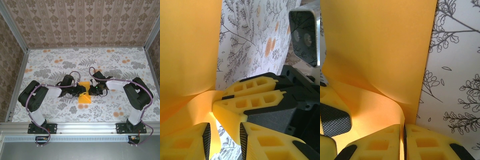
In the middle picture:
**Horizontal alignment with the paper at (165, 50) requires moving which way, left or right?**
left

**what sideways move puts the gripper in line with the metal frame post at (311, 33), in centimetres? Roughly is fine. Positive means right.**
6

